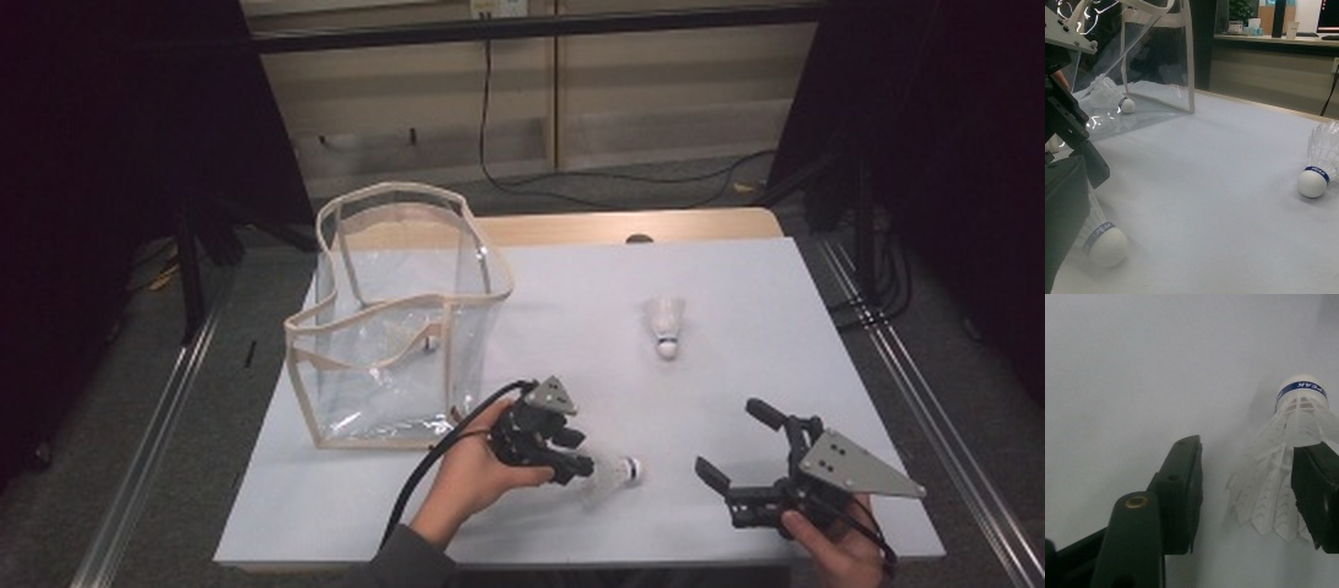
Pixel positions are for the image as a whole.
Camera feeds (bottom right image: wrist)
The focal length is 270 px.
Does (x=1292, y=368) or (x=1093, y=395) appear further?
(x=1292, y=368)

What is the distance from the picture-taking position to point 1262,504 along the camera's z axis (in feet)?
0.403

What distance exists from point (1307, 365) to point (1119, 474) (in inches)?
5.21

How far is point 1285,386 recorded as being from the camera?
13.2cm

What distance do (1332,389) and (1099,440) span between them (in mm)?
139

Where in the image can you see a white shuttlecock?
[1295,425]

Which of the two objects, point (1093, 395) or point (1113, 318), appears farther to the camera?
point (1113, 318)

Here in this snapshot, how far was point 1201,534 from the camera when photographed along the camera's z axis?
0.116m

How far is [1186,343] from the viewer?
163 mm

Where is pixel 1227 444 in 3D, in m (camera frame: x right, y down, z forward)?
(0.019, 0.002, 0.136)

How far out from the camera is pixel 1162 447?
132mm

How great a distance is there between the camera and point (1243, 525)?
119mm

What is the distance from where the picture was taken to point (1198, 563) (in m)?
0.111

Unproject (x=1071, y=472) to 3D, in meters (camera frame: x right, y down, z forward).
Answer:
(-0.053, 0.014, 0.123)

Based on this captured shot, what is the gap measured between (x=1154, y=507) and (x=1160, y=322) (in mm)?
135

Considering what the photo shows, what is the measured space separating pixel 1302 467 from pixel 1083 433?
0.329 feet

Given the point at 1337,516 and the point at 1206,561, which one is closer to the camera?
the point at 1337,516

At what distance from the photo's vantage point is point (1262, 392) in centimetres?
15.3
